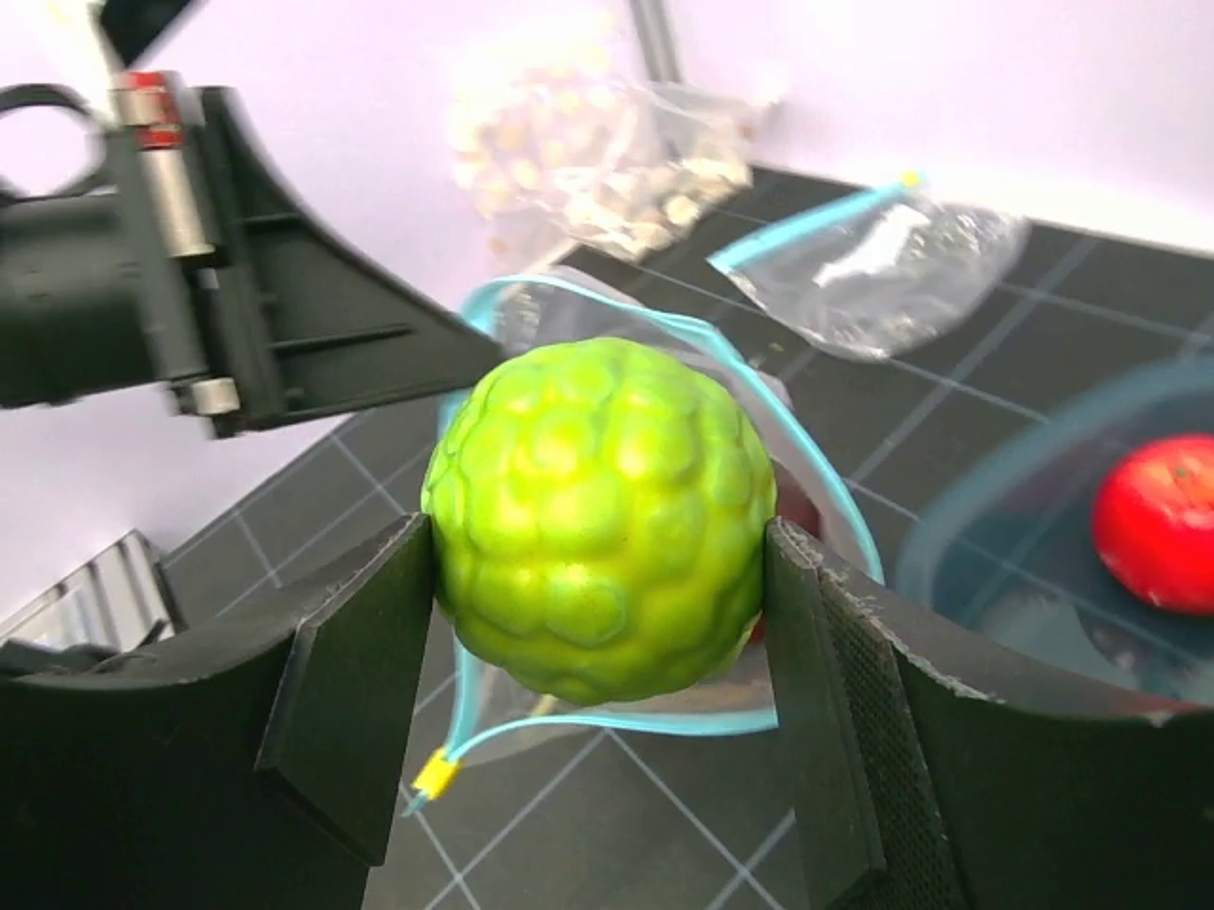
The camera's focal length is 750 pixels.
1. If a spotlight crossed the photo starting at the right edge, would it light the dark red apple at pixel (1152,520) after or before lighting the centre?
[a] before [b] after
a
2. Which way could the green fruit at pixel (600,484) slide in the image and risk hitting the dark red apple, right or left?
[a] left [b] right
b
